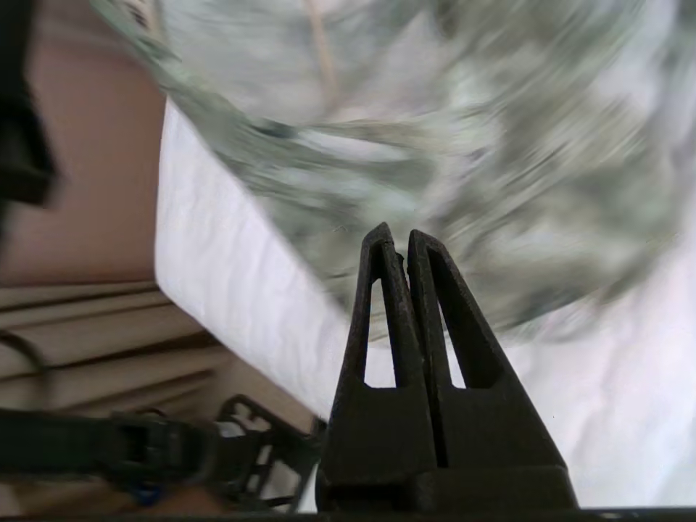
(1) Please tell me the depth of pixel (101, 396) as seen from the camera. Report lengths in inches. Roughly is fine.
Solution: Maybe 62 in.
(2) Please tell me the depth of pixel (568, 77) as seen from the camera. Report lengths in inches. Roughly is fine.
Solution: Maybe 14 in.
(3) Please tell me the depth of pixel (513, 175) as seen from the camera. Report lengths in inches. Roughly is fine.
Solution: Maybe 15 in.
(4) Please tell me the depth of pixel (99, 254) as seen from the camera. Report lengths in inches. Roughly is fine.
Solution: Maybe 64 in.
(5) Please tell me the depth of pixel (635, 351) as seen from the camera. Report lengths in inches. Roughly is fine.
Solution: Maybe 14 in.
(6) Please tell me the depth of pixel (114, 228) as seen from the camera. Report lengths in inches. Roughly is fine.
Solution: Maybe 64 in.
